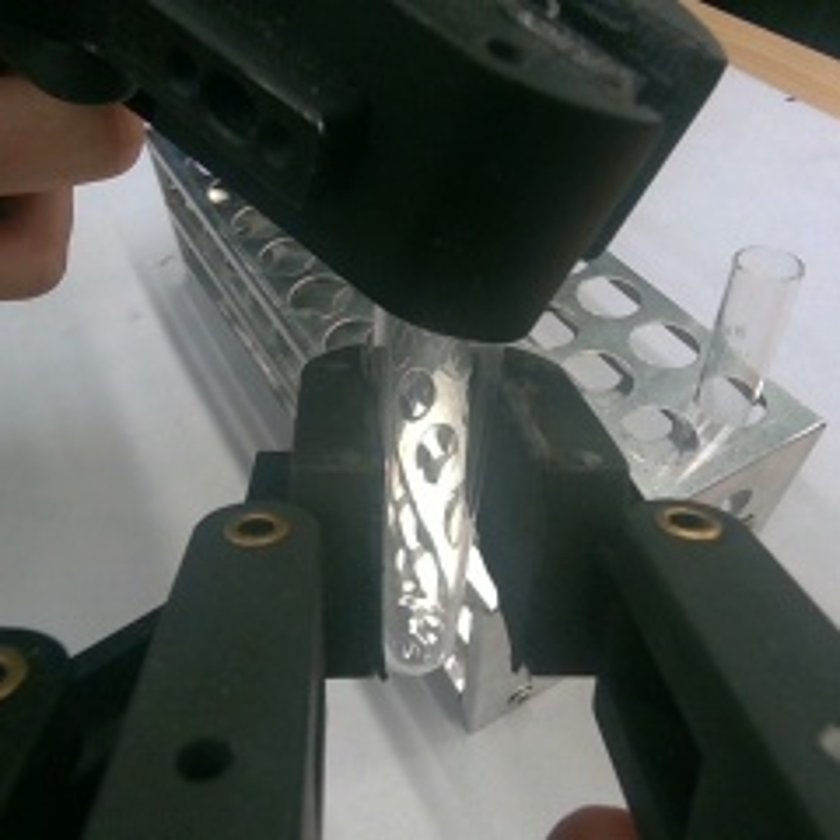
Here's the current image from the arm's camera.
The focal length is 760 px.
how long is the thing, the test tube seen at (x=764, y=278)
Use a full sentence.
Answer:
The object referred to as the test tube seen at (x=764, y=278) is roughly 0.047 m long.
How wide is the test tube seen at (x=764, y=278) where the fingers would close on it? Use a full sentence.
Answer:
To fit around the test tube seen at (x=764, y=278), the fingers should spread 0.015 m.
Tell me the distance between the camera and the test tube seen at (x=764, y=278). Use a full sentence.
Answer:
Relative to the camera, the test tube seen at (x=764, y=278) sits at a depth of 0.168 m.
